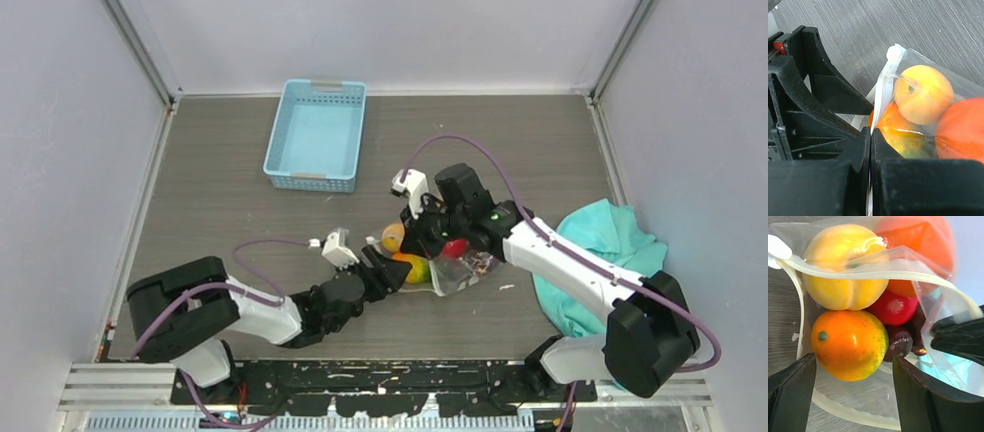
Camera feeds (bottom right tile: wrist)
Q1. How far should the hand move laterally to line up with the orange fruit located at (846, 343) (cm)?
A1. Left 0.5 centimetres.

